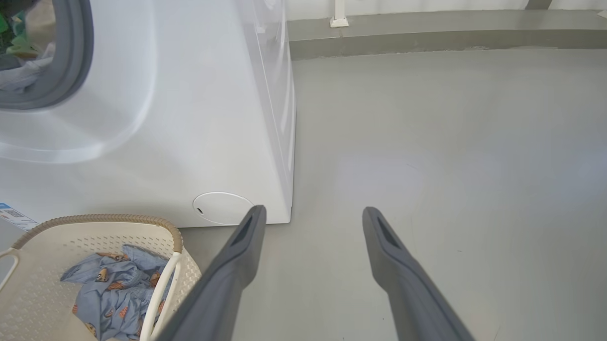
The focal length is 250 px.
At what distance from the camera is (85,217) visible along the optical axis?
0.365 meters

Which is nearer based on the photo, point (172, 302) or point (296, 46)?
point (172, 302)

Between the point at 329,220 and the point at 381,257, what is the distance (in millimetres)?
413

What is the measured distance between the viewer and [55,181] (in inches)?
14.36

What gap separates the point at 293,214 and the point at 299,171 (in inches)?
4.40

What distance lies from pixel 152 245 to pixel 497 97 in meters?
0.925

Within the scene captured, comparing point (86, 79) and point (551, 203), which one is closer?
point (86, 79)

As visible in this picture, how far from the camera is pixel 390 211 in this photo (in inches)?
19.05

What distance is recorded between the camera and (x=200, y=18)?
20.2 cm

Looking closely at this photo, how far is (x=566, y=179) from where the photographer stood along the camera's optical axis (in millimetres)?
487

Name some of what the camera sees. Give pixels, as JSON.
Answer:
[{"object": "blue label", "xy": [5, 213]}]

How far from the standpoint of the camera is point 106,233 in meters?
0.390

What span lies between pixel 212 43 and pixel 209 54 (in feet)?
0.040

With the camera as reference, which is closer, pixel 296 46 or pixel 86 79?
pixel 86 79

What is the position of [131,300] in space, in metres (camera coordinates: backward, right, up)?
(-0.369, -0.269, -0.204)

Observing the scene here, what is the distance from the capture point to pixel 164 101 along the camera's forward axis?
26.2 centimetres

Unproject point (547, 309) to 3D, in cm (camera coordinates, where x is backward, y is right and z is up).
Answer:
(-34.1, 36.9, -21.0)

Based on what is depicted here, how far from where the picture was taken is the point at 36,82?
10.17 inches
